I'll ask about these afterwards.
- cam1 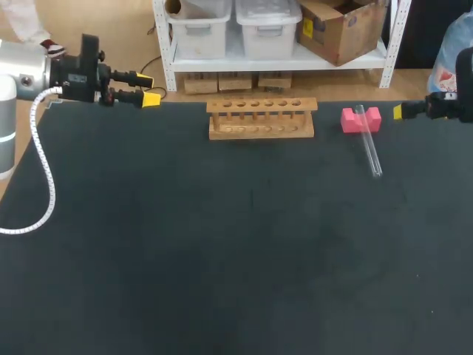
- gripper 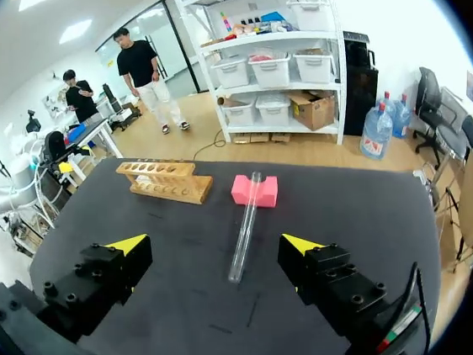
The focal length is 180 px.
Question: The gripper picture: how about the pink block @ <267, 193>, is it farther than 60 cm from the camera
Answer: No

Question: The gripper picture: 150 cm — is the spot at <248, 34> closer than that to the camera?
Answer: Yes

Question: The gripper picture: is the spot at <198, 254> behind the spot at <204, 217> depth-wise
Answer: No

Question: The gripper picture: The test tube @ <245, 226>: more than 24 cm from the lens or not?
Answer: Yes

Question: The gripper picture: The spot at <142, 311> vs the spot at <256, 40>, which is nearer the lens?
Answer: The spot at <142, 311>

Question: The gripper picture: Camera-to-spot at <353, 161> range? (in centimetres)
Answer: 129.4 cm

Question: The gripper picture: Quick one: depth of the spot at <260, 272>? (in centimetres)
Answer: 24.7 cm

